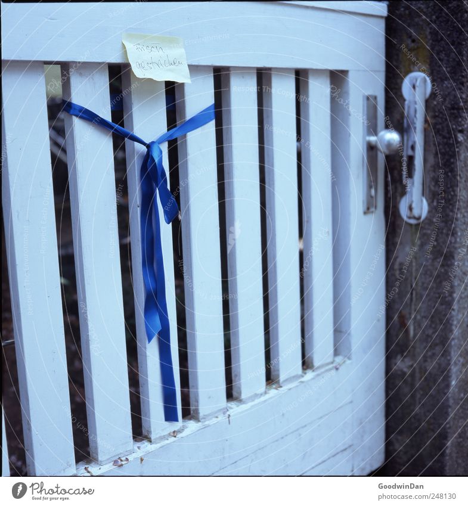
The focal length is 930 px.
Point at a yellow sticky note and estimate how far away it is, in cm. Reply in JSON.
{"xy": [157, 57], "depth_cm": 137.2}
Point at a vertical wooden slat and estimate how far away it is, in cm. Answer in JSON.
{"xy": [99, 266], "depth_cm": 138.0}
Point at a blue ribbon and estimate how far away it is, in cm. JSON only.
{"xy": [154, 236], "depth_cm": 141.9}
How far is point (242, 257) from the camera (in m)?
1.57
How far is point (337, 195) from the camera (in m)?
1.76
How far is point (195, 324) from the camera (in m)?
1.50
